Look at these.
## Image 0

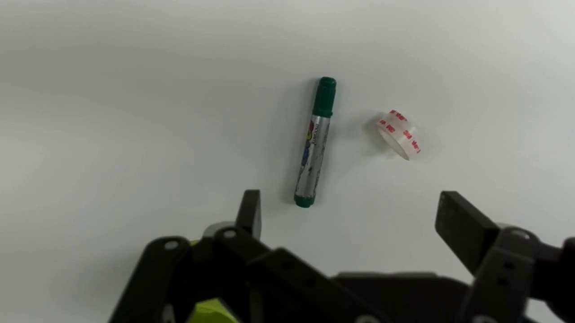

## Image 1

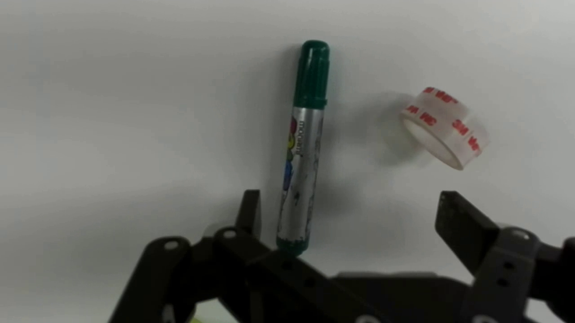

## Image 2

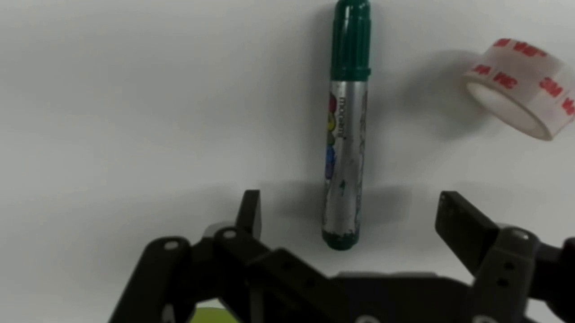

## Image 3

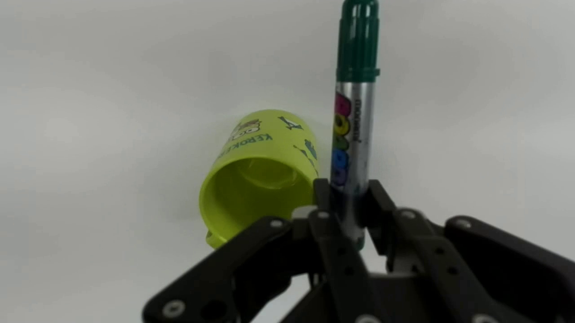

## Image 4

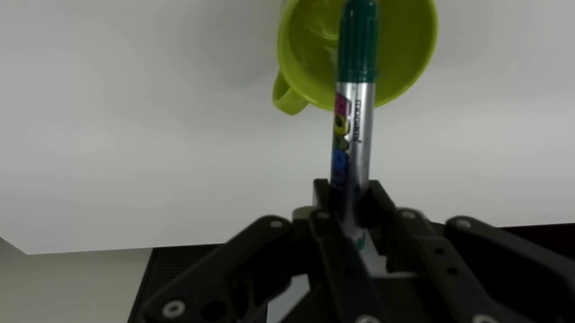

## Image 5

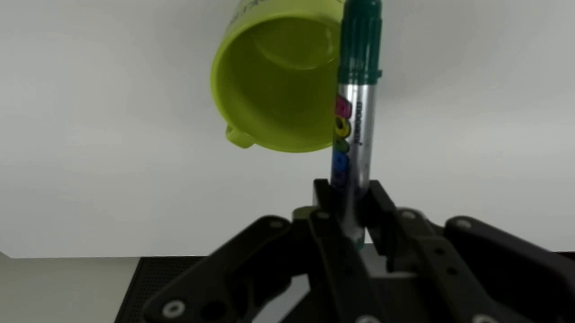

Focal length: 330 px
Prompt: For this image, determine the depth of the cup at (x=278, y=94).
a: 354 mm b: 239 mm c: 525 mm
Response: b

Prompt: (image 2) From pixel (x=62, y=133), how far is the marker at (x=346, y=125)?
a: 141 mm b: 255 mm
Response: a

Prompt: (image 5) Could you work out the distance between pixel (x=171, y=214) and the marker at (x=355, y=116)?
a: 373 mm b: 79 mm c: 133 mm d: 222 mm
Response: a

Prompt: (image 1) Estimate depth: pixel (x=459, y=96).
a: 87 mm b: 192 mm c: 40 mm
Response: b

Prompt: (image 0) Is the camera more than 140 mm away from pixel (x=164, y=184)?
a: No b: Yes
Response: b

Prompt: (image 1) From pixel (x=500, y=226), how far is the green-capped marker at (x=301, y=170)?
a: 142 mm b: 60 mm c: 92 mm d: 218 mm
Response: c

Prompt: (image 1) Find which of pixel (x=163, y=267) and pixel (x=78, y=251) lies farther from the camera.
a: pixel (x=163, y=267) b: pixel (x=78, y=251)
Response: b

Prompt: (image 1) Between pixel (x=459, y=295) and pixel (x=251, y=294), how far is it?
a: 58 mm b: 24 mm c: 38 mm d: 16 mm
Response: a

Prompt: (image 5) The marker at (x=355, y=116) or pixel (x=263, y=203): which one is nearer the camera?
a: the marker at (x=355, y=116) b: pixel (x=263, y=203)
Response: a

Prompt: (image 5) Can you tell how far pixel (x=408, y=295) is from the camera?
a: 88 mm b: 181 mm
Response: a

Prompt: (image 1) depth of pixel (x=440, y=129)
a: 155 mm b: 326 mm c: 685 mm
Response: a

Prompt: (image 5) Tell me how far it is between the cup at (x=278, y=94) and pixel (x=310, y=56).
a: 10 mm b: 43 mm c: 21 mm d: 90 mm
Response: b

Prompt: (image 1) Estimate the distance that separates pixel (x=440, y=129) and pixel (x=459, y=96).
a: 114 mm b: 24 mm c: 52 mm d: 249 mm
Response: c

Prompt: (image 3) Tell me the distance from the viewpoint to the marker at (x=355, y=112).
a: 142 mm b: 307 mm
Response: a

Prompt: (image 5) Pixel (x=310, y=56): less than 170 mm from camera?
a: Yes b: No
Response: b

